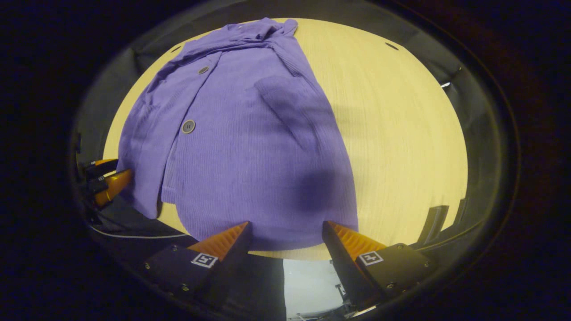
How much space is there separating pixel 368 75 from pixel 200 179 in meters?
0.288

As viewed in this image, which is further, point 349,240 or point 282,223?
point 282,223

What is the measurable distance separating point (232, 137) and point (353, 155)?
12.7 centimetres

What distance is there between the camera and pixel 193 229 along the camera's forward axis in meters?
0.123

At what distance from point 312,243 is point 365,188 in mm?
86

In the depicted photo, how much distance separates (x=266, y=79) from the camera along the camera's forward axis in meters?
0.150

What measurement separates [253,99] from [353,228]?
0.192 meters

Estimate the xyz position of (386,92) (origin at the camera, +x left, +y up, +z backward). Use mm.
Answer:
(-151, 123, -151)

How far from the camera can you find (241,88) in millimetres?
150

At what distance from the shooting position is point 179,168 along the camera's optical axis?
132 millimetres

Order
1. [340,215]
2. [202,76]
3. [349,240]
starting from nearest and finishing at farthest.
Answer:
[349,240] → [340,215] → [202,76]

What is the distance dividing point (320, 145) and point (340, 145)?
21 millimetres

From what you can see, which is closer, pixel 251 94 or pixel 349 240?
pixel 349 240

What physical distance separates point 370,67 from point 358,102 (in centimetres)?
12.1

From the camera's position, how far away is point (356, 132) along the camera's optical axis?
14.1 cm

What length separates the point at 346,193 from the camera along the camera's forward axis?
0.418 feet

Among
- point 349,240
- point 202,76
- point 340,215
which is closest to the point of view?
point 349,240

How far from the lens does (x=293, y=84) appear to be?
0.468 feet

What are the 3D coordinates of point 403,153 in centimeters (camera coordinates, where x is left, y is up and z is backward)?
(-14.8, 1.6, -13.5)

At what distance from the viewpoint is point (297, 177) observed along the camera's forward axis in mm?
130

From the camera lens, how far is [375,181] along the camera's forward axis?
132 millimetres

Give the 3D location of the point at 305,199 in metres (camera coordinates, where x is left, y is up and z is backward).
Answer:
(-0.018, -0.037, -0.128)

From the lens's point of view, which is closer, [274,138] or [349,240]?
[349,240]
